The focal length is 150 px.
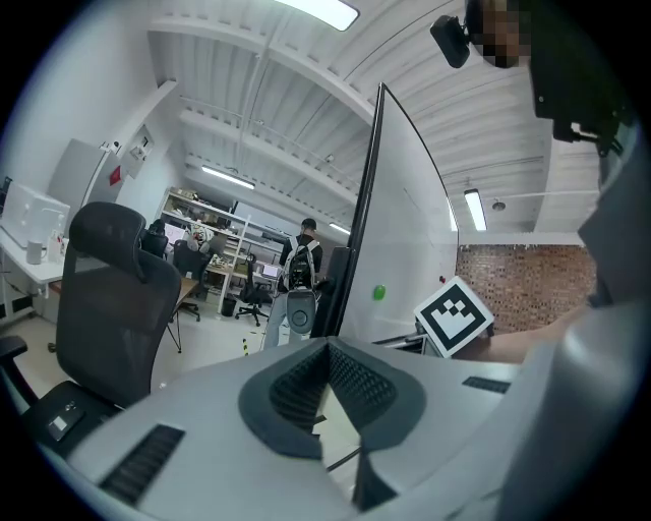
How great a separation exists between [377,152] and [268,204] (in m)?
4.33

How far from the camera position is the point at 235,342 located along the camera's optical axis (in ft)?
5.57

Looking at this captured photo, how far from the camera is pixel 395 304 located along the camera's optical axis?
0.34 metres

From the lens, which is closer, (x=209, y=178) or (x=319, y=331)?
(x=319, y=331)

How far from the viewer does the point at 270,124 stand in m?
1.79

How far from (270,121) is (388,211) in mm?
2576

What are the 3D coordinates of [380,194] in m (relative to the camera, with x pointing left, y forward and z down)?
(-0.110, 0.286, -0.129)

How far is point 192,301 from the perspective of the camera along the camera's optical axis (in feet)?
7.16

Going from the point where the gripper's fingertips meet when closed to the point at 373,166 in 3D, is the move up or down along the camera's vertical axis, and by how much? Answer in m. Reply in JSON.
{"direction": "up", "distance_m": 0.237}

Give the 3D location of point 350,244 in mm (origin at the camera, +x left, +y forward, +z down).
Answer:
(-39, 246, -23)

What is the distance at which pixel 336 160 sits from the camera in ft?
7.79

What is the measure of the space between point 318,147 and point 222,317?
3197 millimetres

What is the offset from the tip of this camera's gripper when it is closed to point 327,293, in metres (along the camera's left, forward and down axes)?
(0.007, 0.112, -0.002)

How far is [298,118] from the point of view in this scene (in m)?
1.64

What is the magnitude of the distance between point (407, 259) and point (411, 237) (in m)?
0.07

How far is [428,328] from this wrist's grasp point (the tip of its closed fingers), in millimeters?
110

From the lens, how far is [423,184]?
1.498 ft

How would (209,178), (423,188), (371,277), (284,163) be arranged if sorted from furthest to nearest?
(209,178), (284,163), (423,188), (371,277)

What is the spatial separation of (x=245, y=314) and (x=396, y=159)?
317.5cm

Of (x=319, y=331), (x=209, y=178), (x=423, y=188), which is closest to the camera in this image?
(x=319, y=331)

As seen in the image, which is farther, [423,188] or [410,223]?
[423,188]

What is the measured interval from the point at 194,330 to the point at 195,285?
3.271 feet

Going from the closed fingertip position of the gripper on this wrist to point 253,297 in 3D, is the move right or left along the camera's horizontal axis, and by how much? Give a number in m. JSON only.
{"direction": "left", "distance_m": 1.300}

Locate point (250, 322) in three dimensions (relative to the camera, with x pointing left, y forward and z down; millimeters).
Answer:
(1334, 2454, 1122)

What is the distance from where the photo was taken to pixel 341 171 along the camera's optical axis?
2.63m

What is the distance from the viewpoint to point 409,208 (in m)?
0.37

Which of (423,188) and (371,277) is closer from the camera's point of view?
(371,277)
